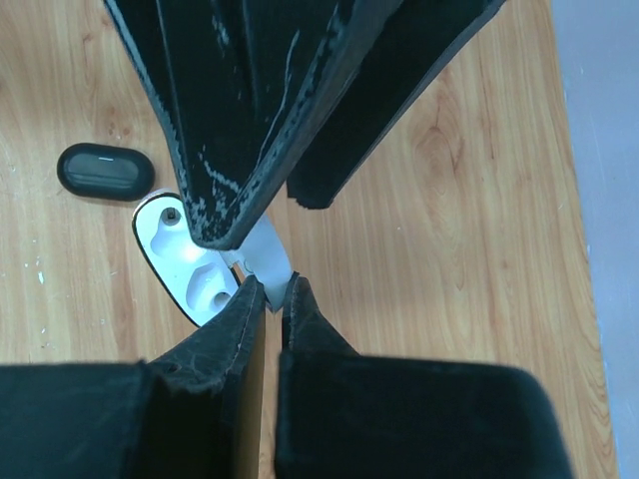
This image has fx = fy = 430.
* **the point at <634, 136> depth (from camera):** 0.394 meters.
* **the point at <390, 302> depth (from camera):** 0.378 meters.
* **the point at <502, 344> depth (from camera):** 0.409 meters.
* **the point at <14, 20> depth (from camera):** 0.301 meters.
* **the point at <346, 59> depth (from camera):** 0.071 meters.
* **the point at <424, 159> depth (from camera):** 0.398 meters.
